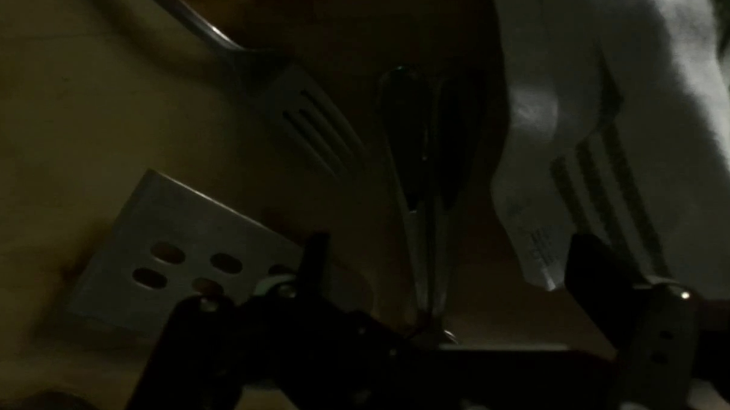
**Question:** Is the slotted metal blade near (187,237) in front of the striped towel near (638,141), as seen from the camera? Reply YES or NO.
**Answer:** NO

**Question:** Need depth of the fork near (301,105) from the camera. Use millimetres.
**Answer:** 187 mm

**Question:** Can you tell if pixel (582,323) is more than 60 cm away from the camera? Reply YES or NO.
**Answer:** NO

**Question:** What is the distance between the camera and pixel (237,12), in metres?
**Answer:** 0.173 m

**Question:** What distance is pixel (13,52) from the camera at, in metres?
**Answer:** 0.179 m

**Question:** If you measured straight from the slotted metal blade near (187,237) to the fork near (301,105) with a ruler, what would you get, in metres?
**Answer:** 0.079 m

